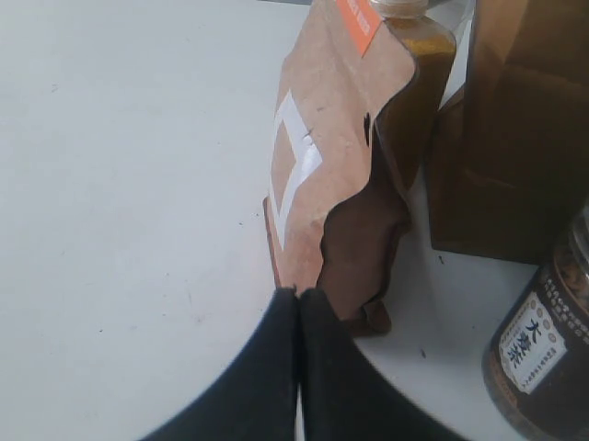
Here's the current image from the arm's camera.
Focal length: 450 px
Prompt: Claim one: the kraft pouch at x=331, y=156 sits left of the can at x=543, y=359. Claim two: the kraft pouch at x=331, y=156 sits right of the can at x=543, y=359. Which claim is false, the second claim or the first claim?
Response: the second claim

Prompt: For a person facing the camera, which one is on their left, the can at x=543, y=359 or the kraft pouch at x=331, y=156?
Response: the can

